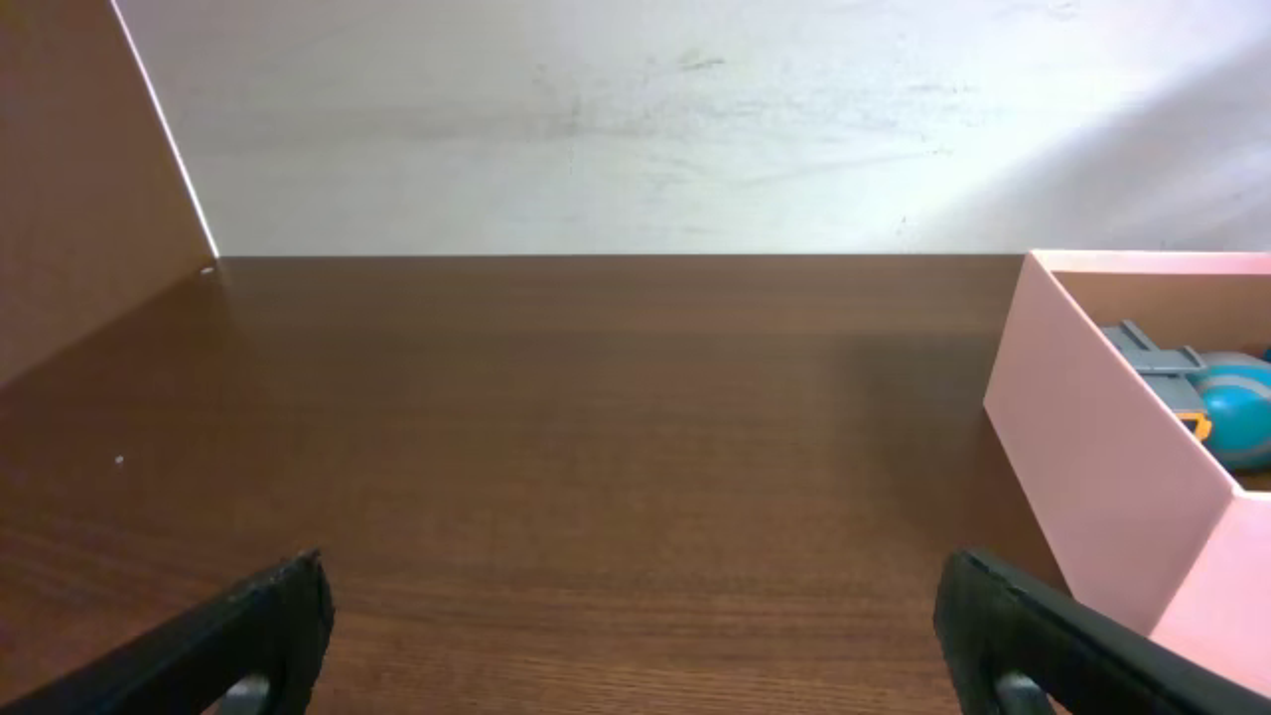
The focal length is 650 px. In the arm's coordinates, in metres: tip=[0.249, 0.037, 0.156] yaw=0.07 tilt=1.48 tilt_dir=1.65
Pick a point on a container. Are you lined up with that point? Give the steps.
Container: at (1103, 457)
Where the gripper would land, going straight down: below the image
Error right in the image ≈ 0.187 m
Error up in the image ≈ 0.141 m
Image right, in the arm's axes = (cos(yaw), sin(yaw)) = (cos(0.07), sin(0.07)) = (0.998, 0.070)
Image up, in the arm's axes = (-sin(yaw), cos(yaw)) = (-0.070, 0.998)
Move = error right * image right + error up * image up = 0.187 * (0.998, 0.070) + 0.141 * (-0.070, 0.998) = (0.177, 0.154) m
Target = tip + move = (0.249, 0.037) + (0.177, 0.154) = (0.426, 0.191) m
Length of the move = sqrt(0.177^2 + 0.154^2) = 0.235 m
Lined up (within 0.02 m)? 0.235 >= 0.02, so no
